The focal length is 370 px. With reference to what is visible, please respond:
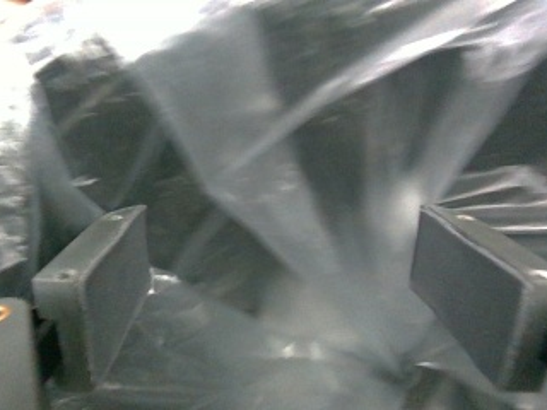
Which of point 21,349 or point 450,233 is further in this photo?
point 450,233

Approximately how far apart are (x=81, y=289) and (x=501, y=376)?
0.258 ft

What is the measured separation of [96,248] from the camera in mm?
73

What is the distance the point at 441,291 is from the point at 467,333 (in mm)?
11

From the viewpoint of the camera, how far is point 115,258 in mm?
76

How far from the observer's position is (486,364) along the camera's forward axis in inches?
3.00

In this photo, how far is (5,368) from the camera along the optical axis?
48mm

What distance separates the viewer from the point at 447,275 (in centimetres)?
8.7

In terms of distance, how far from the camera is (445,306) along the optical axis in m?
0.09

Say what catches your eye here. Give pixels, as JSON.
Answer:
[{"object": "bag", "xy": [299, 212]}]

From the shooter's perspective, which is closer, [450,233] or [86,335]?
[86,335]

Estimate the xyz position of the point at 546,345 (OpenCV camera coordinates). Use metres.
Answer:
(0.048, 0.025, 0.068)

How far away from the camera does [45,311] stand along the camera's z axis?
0.06 m

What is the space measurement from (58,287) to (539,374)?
0.09m

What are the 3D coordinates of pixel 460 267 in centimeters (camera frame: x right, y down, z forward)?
(4.0, 1.3, 8.2)

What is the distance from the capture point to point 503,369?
7.1 centimetres
